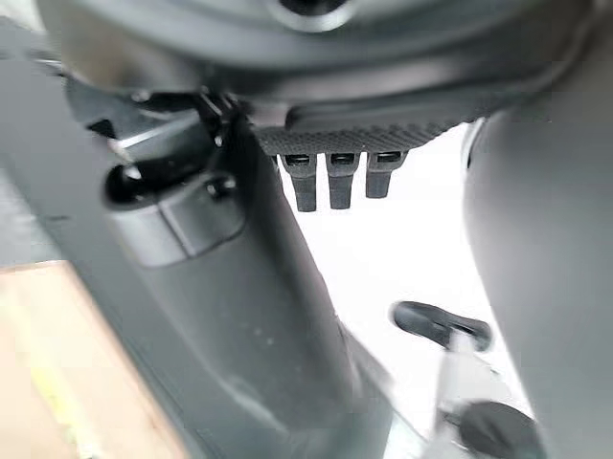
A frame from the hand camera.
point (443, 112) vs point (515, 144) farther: point (515, 144)
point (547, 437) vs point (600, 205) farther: point (547, 437)
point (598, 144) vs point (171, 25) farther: point (598, 144)
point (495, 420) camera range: 0.316 metres
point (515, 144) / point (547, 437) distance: 0.113 metres
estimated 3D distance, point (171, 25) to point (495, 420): 0.427 metres
